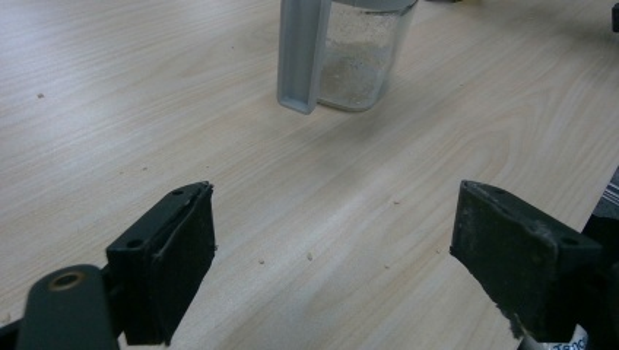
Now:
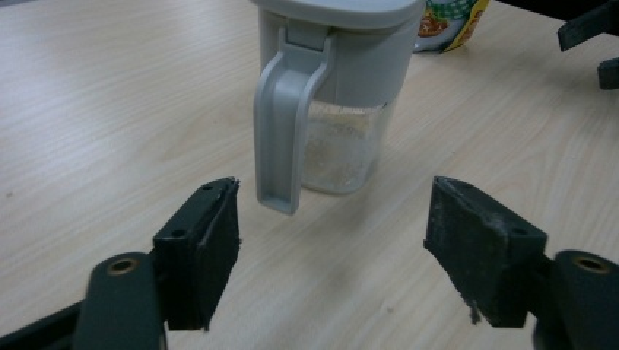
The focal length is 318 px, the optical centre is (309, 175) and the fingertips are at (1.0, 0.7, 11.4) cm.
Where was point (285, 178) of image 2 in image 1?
[305, 79]
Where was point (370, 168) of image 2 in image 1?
[381, 89]
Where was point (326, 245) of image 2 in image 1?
[338, 151]
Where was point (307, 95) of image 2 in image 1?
out of view
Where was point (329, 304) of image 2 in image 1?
[340, 196]
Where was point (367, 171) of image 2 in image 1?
[378, 91]
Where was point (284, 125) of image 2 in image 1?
[308, 16]
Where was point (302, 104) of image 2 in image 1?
[325, 2]
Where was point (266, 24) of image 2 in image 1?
out of view
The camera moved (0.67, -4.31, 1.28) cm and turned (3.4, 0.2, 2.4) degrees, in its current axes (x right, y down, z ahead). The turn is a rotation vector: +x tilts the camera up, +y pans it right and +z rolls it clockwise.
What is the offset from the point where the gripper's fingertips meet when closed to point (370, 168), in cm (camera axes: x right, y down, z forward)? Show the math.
Match in image 1: (381, 89)
Lens distortion: small
Without the rotation = (381, 89) rotated by (-3.4, -0.2, -2.4) degrees = (376, 106)
Disparity in y = 106 − 168 = -62 px
Pixels from centre = 106 − 175 = -69 px
Depth = (focal length × move down − pixels from centre × move ahead) ÷ disparity = (318 × (-4.31) − (-69) × 1.28) ÷ (-62) = (-1370.58 − (-88.32)) ÷ (-62) = -1282.26 ÷ (-62) = 20.7 cm
Right of the camera = (x − centre x) × depth ÷ focal length = (370 − 309) × 20.7 ÷ 318 = 4.0 cm
Down from the camera = (y − centre y) × depth ÷ focal length = (168 − 175) × 20.7 ÷ 318 = -0.5 cm
From the fingertips = (right, down, depth) − fingertips = (4.0, -0.5, 20.7) − (1.0, 0.7, 11.4) = (3.0, -1.2, 9.3) cm
Would closing now pinch that exact spot? no
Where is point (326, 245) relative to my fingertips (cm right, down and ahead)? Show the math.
Match in image 1: (338, 151)
Lens distortion: small
Without the rotation = (338, 151) rotated by (-3.4, -0.2, -2.4) degrees = (336, 169)
Disparity in y = 169 − 245 = -76 px
Pixels from centre = 169 − 175 = -6 px
Depth = (focal length × move down − pixels from centre × move ahead) ÷ disparity = (318 × (-4.31) − (-6) × 1.28) ÷ (-76) = (-1370.58 − (-7.68)) ÷ (-76) = -1362.9 ÷ (-76) = 17.9 cm
Right of the camera = (x − centre x) × depth ÷ focal length = (326 − 309) × 17.9 ÷ 318 = 1.0 cm
Down from the camera = (y − centre y) × depth ÷ focal length = (245 − 175) × 17.9 ÷ 318 = 3.9 cm
From the fingertips = (right, down, depth) − fingertips = (1.0, 3.9, 17.9) − (1.0, 0.7, 11.4) = (0.0, 3.2, 6.5) cm
Would closing now pinch that exact spot? no
